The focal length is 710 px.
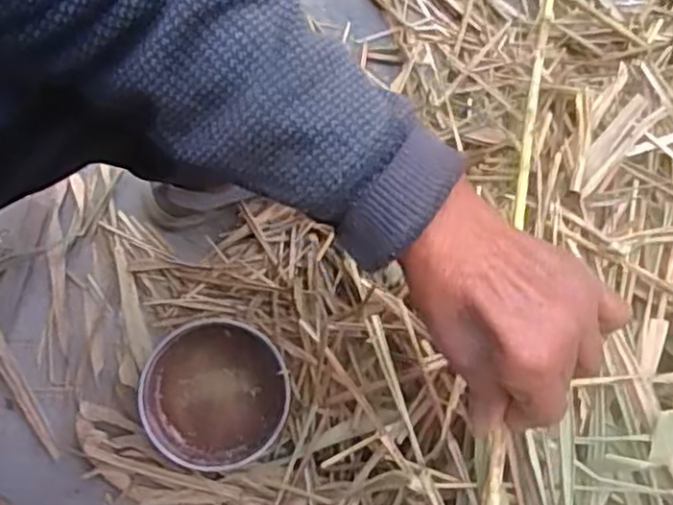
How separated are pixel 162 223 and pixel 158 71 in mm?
553

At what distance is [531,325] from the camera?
33.7 centimetres

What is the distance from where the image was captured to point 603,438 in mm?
602

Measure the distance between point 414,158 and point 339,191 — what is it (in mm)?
40

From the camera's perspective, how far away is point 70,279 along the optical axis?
870 millimetres

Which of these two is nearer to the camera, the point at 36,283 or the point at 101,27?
the point at 101,27

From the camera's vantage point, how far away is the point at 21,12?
0.32 m

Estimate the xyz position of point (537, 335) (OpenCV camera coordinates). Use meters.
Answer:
(0.094, 0.039, 0.335)

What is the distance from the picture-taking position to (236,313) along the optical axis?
864 millimetres

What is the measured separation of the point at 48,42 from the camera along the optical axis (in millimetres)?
336

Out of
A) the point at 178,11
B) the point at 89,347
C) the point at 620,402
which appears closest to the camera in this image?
the point at 178,11

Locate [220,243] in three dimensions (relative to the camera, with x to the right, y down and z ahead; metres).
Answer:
(-0.143, -0.011, 0.877)

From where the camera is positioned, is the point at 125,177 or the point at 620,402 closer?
the point at 620,402

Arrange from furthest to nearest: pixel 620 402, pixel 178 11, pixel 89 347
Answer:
1. pixel 89 347
2. pixel 620 402
3. pixel 178 11

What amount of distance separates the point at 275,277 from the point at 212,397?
0.16 m

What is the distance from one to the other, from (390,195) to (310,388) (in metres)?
0.51

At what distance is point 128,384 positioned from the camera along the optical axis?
2.727 ft

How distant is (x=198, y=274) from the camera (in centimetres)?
87.0

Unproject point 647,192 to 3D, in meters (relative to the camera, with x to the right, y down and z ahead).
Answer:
(0.314, -0.061, 0.722)

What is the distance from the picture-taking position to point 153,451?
808mm

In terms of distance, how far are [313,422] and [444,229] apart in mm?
514

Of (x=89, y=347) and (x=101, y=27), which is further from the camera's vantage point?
(x=89, y=347)

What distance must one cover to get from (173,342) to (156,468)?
14.3 cm
